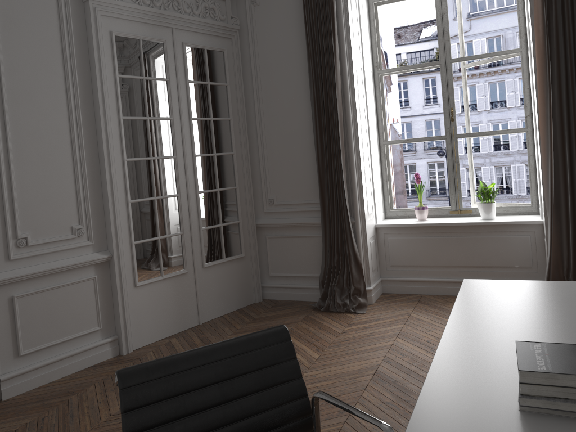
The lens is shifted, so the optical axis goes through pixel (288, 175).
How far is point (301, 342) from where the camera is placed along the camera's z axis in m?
3.79

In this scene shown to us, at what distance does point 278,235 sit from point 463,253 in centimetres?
176

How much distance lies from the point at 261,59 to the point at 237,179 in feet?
4.01

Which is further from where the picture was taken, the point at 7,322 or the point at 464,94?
the point at 464,94

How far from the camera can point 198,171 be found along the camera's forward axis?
4.50 metres

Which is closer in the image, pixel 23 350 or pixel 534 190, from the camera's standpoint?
pixel 23 350

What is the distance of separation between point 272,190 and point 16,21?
2626mm

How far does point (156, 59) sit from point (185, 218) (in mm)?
1384

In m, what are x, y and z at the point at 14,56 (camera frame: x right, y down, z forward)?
(-1.87, -0.81, 3.40)

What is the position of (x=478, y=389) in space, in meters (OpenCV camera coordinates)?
(0.50, 0.56, 1.30)

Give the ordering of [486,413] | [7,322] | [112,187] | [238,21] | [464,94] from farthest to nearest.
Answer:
[464,94]
[238,21]
[112,187]
[7,322]
[486,413]

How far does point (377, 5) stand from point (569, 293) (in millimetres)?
3950

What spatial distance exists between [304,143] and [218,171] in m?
0.87

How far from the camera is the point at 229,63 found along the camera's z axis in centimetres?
485

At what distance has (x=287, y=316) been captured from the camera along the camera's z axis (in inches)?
175

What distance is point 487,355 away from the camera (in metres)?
1.50

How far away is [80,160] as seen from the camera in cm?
372

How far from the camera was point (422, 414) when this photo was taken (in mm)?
1201

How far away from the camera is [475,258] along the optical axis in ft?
15.0

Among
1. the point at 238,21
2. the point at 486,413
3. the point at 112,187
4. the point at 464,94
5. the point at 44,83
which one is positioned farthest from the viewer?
the point at 464,94

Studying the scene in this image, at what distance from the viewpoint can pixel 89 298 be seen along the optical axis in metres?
3.71

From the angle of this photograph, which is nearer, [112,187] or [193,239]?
[112,187]

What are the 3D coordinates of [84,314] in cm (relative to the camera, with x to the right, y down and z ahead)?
(-151, 102, 368)
